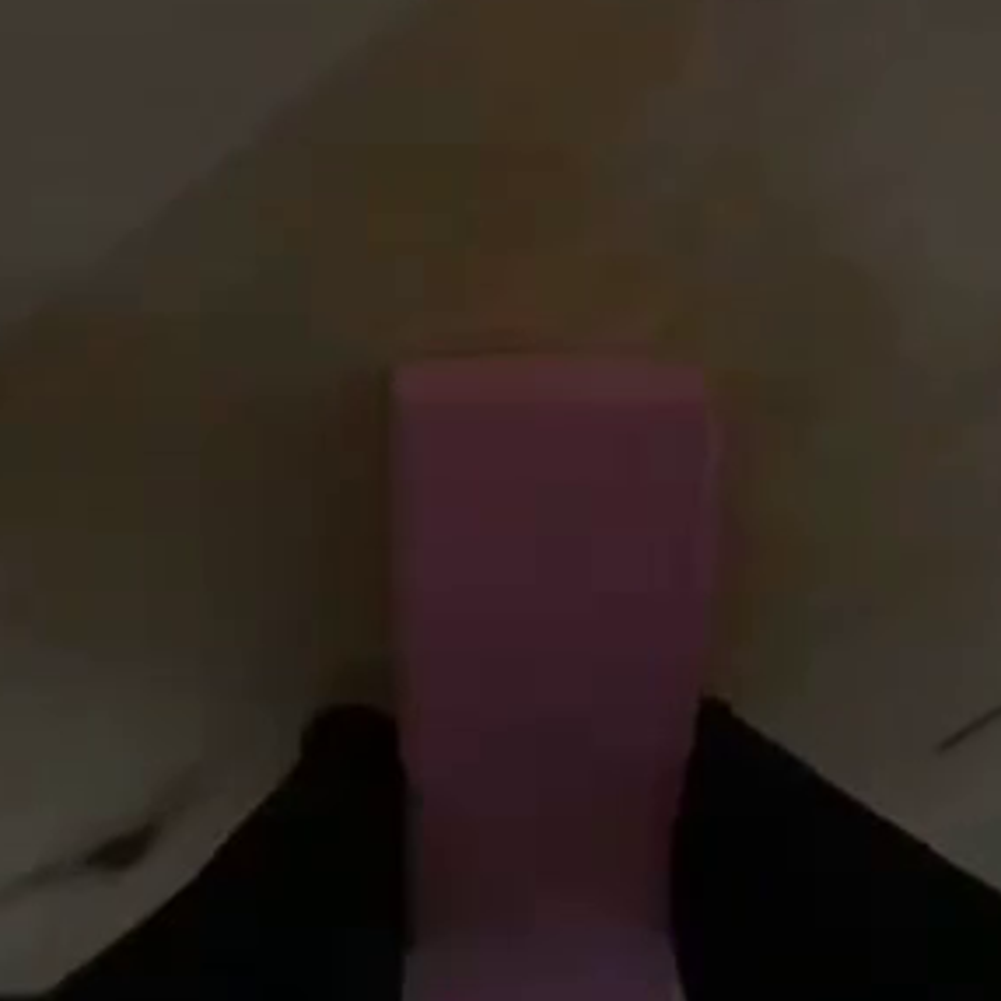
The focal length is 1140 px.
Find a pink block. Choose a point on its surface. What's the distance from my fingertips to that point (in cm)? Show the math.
Where the fingertips would meet: at (536, 759), depth ~ 11.0 cm
Pink block: at (551, 449), depth ~ 8.3 cm
Forward = object depth - fingertip depth = 8.3 - 11.0 = -2.7 cm
Right of the fingertips ~ -0.1 cm
Down from the fingertips ~ -2.7 cm
Straight-line distance = sqrt(forward**2 + right**2 + down**2) = sqrt((-2.7)**2 + (-0.1)**2 + (-2.7)**2) = 3.8 cm
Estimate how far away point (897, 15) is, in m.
0.08
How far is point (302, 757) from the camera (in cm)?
9.2
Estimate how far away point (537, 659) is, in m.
0.09
